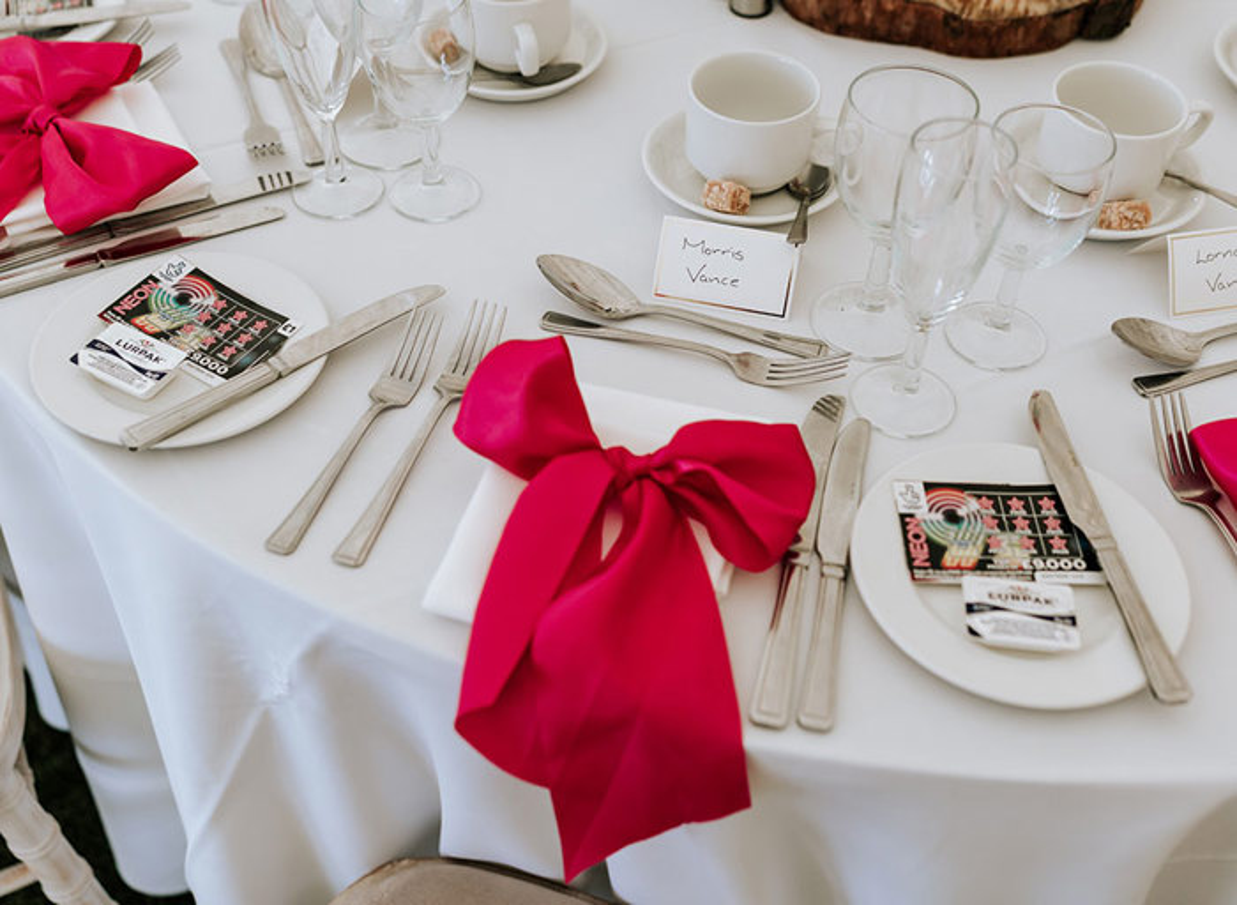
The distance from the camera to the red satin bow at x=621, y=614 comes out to 86 cm.
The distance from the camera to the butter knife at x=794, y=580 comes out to 91 cm.
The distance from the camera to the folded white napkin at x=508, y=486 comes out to 93 cm.
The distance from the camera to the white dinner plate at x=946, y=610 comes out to 90 cm.
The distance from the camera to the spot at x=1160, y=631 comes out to 88 cm.
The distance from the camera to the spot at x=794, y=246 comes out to 110 cm.
